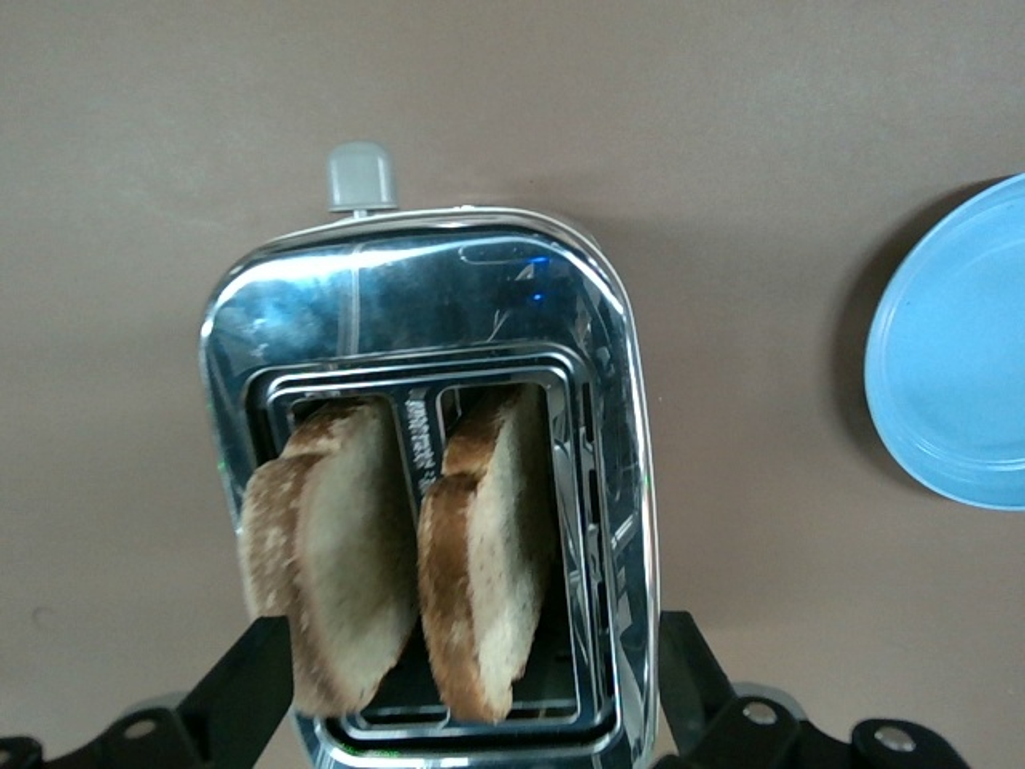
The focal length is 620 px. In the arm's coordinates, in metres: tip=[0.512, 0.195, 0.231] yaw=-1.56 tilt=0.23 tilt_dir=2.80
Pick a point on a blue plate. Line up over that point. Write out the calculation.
Blue plate: at (945, 359)
Spot straight below the gripper: (488, 577)
Error right in the picture: about 0.245 m
Error up in the picture: about 0.013 m
Picture right, in the arm's axes = (cos(yaw), sin(yaw)) = (cos(-1.56), sin(-1.56)) = (0.011, -1.000)
Picture up, in the arm's axes = (-sin(yaw), cos(yaw)) = (1.000, 0.011)
Move = error right * picture right + error up * picture up = 0.245 * (0.011, -1.000) + 0.013 * (1.000, 0.011) = (0.016, -0.245) m
Target = tip + move = (0.512, 0.195) + (0.016, -0.245) = (0.528, -0.050) m
Length of the move = sqrt(0.016^2 + (-0.245)^2) = 0.246 m
Lined up before moving (within 0.02 m)? 0.246 >= 0.02, so no
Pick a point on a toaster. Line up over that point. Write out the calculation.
Toaster: at (418, 311)
Spot straight below the gripper: (488, 577)
Error right in the picture: about -0.024 m
Error up in the picture: about 0.074 m
Picture right, in the arm's axes = (cos(yaw), sin(yaw)) = (cos(-1.56), sin(-1.56)) = (0.011, -1.000)
Picture up, in the arm's axes = (-sin(yaw), cos(yaw)) = (1.000, 0.011)
Move = error right * picture right + error up * picture up = -0.024 * (0.011, -1.000) + 0.074 * (1.000, 0.011) = (0.074, 0.025) m
Target = tip + move = (0.512, 0.195) + (0.074, 0.025) = (0.586, 0.220) m
Length of the move = sqrt(0.074^2 + 0.025^2) = 0.078 m
Lined up before moving (within 0.02 m)? 0.078 >= 0.02, so no
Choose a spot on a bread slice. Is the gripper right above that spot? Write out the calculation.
Bread slice: at (329, 535)
Spot straight below the gripper: (488, 577)
Error right in the picture: about -0.051 m
Error up in the picture: about 0.008 m
Picture right, in the arm's axes = (cos(yaw), sin(yaw)) = (cos(-1.56), sin(-1.56)) = (0.011, -1.000)
Picture up, in the arm's axes = (-sin(yaw), cos(yaw)) = (1.000, 0.011)
Move = error right * picture right + error up * picture up = -0.051 * (0.011, -1.000) + 0.008 * (1.000, 0.011) = (0.007, 0.051) m
Target = tip + move = (0.512, 0.195) + (0.007, 0.051) = (0.519, 0.246) m
Length of the move = sqrt(0.007^2 + 0.051^2) = 0.051 m
Lined up (within 0.02 m)? 0.051 >= 0.02, so no
